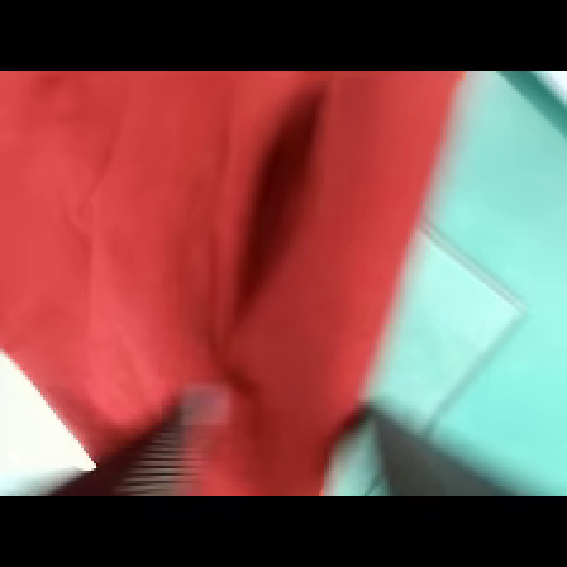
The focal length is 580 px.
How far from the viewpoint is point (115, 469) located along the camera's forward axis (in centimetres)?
11.1

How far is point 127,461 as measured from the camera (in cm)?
11.4

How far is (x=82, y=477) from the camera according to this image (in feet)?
0.36
